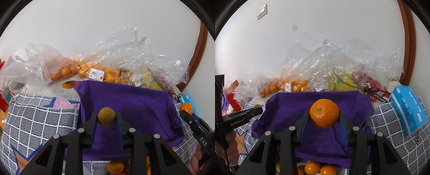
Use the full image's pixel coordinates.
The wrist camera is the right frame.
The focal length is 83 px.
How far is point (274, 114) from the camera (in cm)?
26.4
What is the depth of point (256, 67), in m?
0.429
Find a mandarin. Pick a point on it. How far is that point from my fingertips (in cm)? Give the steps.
Where the fingertips would meet: pixel (324, 114), depth ≈ 12.9 cm
Mandarin: pixel (324, 113), depth ≈ 9.8 cm
Ahead = object depth - fingertip depth = 9.8 - 12.9 = -3.1 cm
Right of the fingertips ≈ -0.1 cm
Down from the fingertips ≈ -1.0 cm
Total distance = √(ahead² + right² + down²) = √((-3.1)² + (-0.1)² + (-1.0)²) = 3.3 cm
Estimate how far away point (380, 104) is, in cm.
22.7
